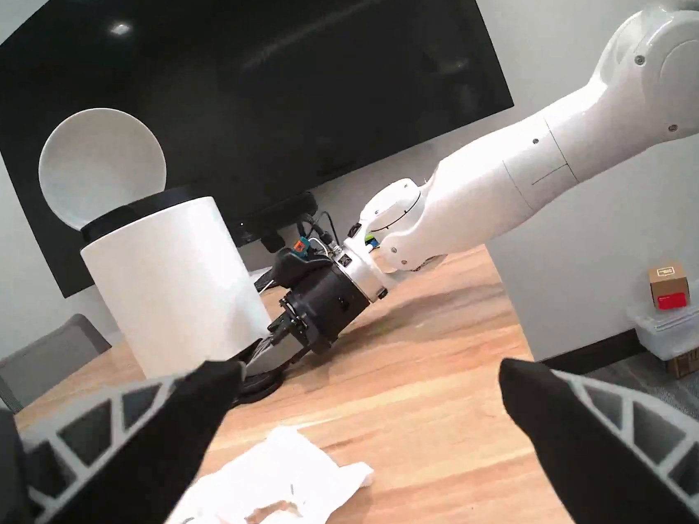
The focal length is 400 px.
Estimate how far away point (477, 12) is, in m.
0.984
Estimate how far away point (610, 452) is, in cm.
6.8
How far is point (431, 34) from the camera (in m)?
1.013
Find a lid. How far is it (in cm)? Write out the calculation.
Location: (102, 161)
Edges: (41, 188), (154, 135)
Apparent size = sqrt((154 - 41)^2 + (188 - 135)^2) = 125 px
Actual size ≈ 16.7 cm
Distance from the camera = focal length * actual size / apparent size = 400 * 16.7 / 125 = 53.4 cm
